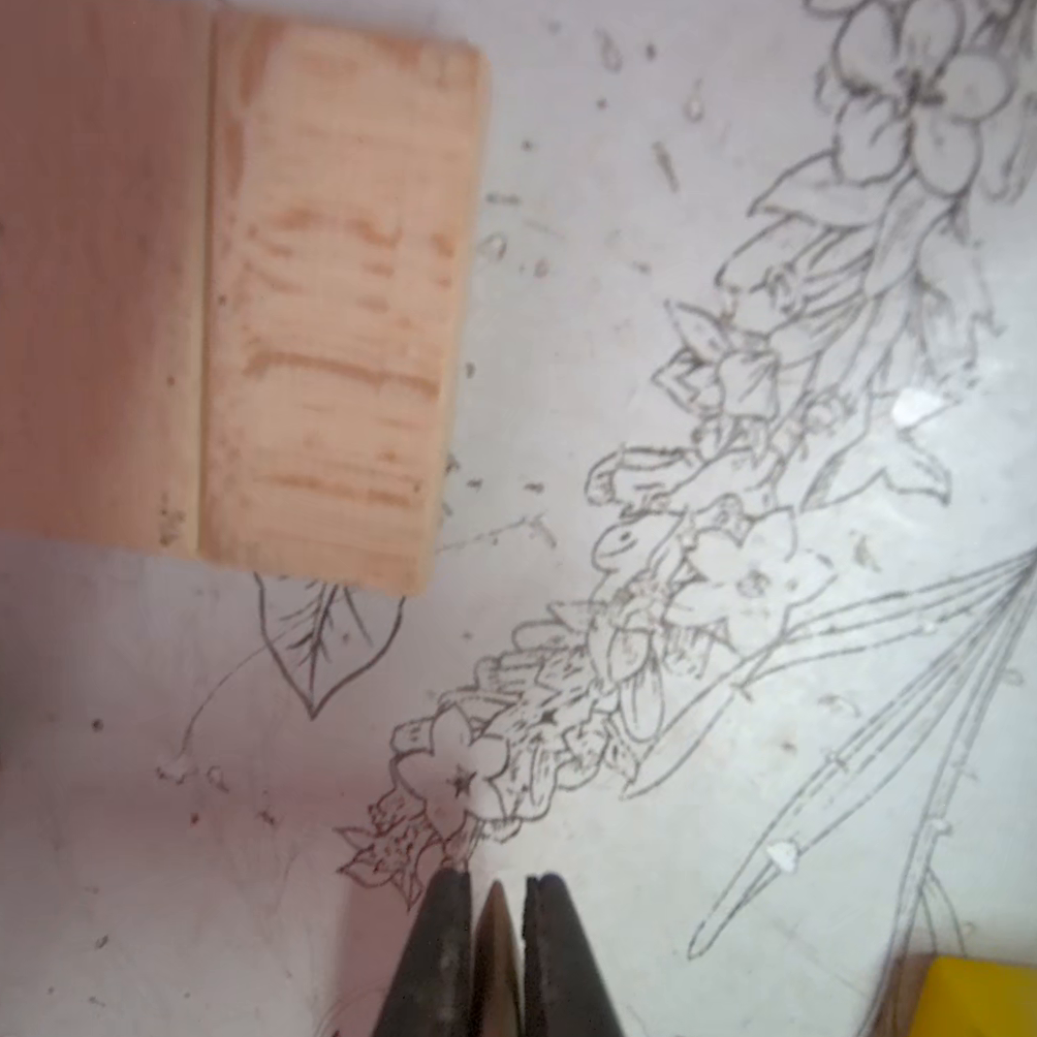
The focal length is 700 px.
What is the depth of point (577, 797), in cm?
11.3
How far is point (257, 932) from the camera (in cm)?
12.3
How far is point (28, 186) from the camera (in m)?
0.078
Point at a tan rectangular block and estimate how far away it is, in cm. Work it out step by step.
Location: (351, 116)
Edges: (209, 291), (461, 317)
Size in pixels = sqrt((461 - 209)^2 + (317 - 291)^2) = 253 px
Real size: about 2.9 cm
Depth = focal length * real size / size in pixels = 700 * 2.9 / 253 = 8.0 cm
